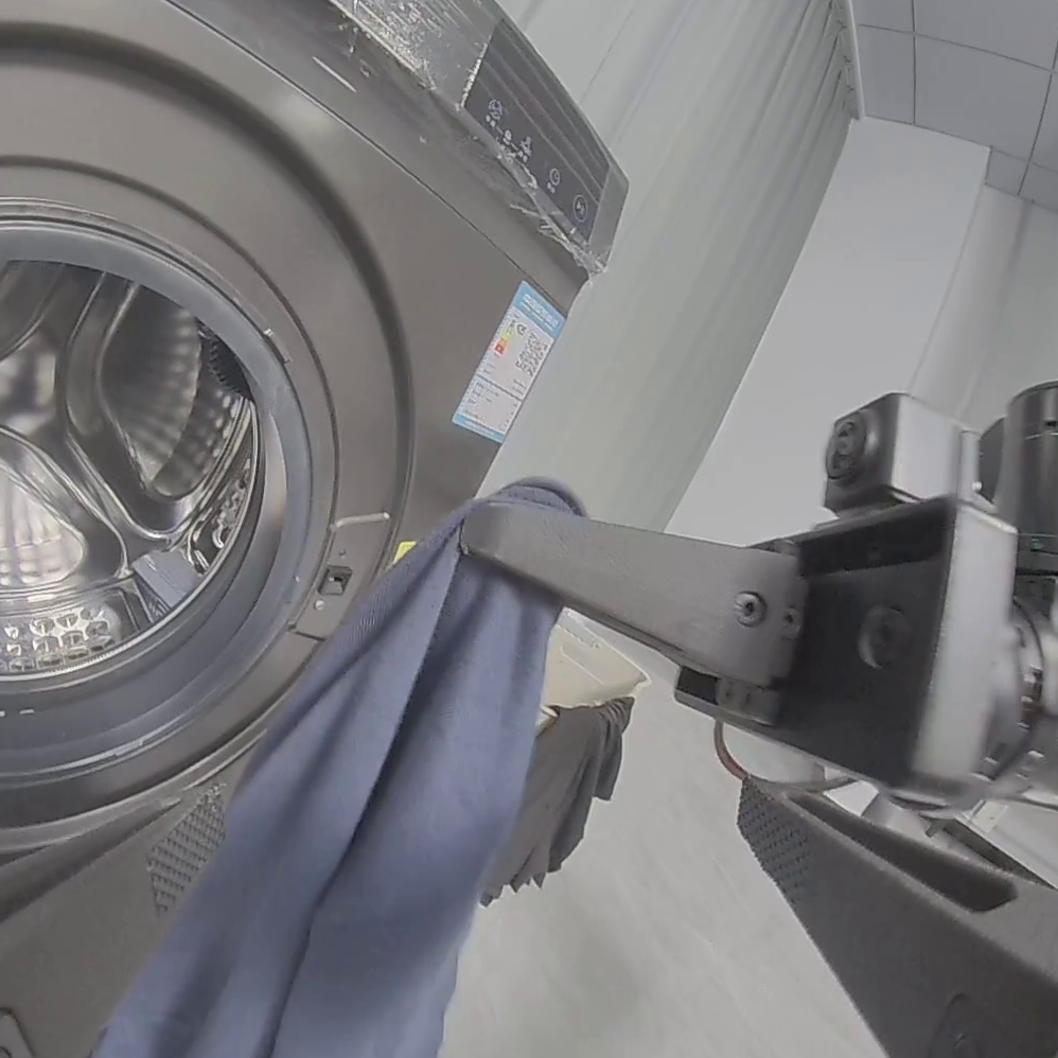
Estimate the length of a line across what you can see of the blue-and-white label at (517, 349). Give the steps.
Physical size ≈ 11.4 cm
Edge pixels: (475, 432), (545, 298)
Size in pixels = sqrt((545 - 475)^2 + (432 - 298)^2) = 151 px
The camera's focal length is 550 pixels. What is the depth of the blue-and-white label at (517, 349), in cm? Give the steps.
Distance = focal length * physical size / size in pixels = 550 * 11.4 / 151 = 41.5 cm
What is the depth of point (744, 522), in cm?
228.6
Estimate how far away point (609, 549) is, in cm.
11.3
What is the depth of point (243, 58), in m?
0.183
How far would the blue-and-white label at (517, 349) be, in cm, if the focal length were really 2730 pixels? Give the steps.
Distance = focal length * physical size / size in pixels = 2730 * 11.4 / 151 = 206.1 cm
